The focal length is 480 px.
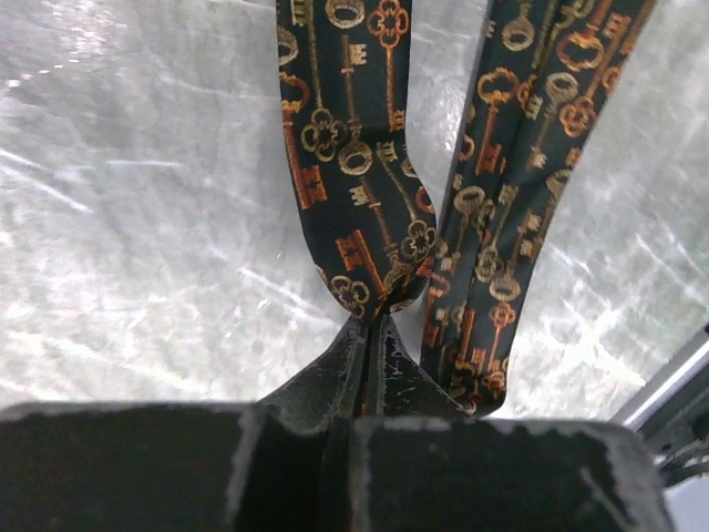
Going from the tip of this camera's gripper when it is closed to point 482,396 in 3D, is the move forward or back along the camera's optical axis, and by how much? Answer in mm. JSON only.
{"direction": "forward", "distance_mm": 44}

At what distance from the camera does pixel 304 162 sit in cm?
13.7

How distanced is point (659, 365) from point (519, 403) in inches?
2.78

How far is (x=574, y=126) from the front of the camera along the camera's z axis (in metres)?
0.139

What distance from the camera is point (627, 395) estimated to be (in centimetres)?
23.4

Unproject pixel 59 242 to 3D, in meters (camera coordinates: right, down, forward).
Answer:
(-0.095, -0.008, 0.163)

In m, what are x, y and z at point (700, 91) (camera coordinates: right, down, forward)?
(0.106, -0.053, 0.136)

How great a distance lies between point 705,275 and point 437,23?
0.500ft

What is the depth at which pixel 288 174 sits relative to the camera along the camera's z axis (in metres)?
0.150

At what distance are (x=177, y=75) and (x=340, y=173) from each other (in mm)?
50

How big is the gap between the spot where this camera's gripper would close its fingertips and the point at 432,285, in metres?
0.032

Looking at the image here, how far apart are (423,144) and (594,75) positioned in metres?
0.052

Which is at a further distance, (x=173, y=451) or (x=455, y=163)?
(x=455, y=163)

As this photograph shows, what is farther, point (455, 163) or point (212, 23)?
point (455, 163)

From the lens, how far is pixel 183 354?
198 millimetres

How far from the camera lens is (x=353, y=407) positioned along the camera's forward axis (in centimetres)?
7.9

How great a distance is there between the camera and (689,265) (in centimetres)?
18.0

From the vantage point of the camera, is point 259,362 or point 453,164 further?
point 259,362

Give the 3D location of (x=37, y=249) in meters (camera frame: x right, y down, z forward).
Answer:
(-0.103, -0.005, 0.164)

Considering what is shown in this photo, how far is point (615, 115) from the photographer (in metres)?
0.141

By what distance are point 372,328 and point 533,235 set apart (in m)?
0.071

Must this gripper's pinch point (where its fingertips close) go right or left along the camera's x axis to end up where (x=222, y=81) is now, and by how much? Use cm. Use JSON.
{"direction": "left", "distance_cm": 4.2}

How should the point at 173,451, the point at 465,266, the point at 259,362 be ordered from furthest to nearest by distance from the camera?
the point at 259,362, the point at 465,266, the point at 173,451

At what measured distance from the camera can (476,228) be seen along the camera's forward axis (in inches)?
6.24

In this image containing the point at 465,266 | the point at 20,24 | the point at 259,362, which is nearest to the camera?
the point at 20,24

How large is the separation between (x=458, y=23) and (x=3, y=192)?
0.140 metres

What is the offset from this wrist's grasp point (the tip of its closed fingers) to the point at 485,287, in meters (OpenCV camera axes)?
(0.041, -0.011, 0.021)
